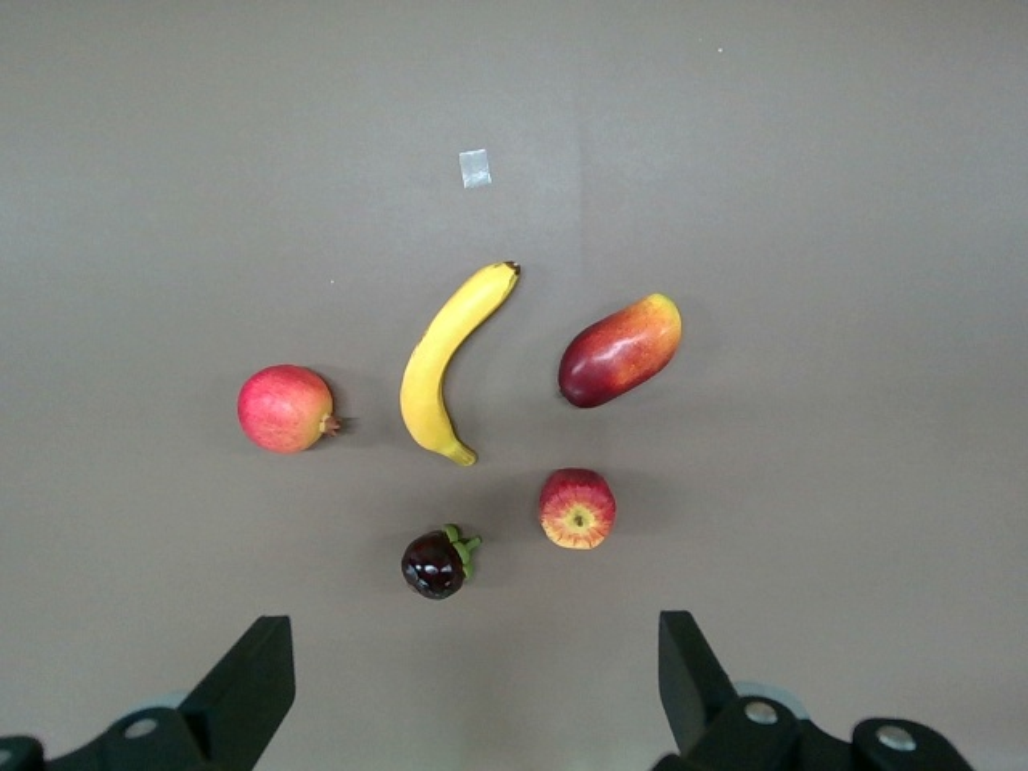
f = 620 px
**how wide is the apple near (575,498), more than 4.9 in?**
No.

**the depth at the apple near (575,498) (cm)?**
Approximately 54.2 cm.

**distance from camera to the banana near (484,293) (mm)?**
Approximately 528 mm.

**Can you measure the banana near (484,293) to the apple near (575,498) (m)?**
Approximately 0.194 m.

